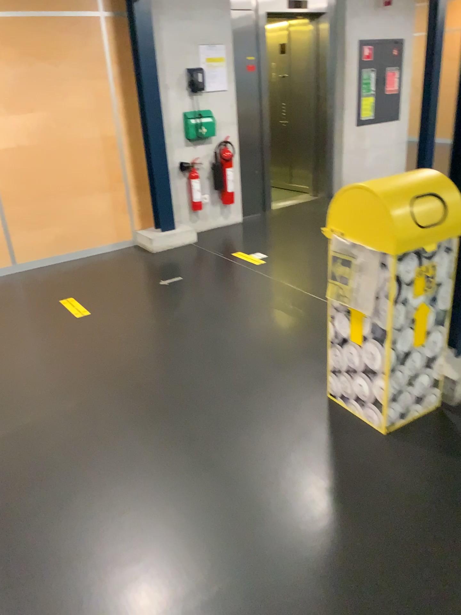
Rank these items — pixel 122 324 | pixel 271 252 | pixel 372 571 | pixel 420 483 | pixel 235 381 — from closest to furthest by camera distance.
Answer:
1. pixel 372 571
2. pixel 420 483
3. pixel 235 381
4. pixel 122 324
5. pixel 271 252

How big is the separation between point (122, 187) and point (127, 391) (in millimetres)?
2832

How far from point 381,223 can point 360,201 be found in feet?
0.44

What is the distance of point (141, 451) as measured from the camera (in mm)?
2227

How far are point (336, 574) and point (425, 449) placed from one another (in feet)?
2.45

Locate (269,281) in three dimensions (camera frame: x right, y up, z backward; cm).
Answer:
(31, 15, -398)

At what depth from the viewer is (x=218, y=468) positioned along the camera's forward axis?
2.09 meters

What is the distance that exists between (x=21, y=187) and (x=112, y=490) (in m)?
3.26

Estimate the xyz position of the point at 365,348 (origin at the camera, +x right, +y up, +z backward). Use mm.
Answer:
(584, -205, -2195)

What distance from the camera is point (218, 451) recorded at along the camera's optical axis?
2.19m

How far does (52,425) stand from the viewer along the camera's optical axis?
8.03ft

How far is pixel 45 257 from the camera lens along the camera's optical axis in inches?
186

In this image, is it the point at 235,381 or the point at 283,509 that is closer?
the point at 283,509

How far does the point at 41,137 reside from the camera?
4.40 m

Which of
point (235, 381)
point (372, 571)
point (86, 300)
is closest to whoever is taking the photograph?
point (372, 571)

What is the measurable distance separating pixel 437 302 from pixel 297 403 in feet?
2.66

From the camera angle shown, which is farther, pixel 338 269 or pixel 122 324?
pixel 122 324

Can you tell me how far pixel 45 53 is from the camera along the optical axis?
166 inches

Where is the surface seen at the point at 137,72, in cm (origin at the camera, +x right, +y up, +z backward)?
(-85, 209, -467)

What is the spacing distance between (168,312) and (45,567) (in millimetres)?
2046

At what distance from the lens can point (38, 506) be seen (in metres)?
1.96

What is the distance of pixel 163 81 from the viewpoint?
4785 millimetres

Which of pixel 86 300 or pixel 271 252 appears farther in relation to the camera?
pixel 271 252
